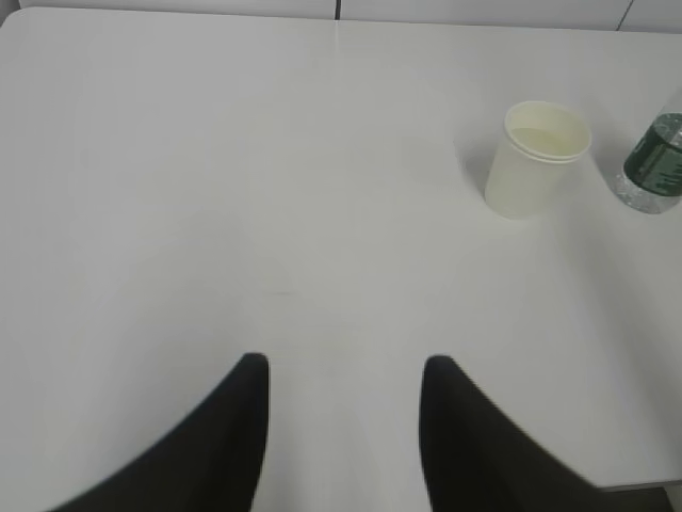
A string stretched from the bottle seen at (655, 164) to the paper cup seen at (535, 158) would measure 134 millimeters.
The bottle seen at (655, 164) sits 462 millimeters from the camera.
The true width of the paper cup seen at (535, 158) is 60 millimeters.
The distance between the lens and the paper cup seen at (535, 158) is 411 millimeters.
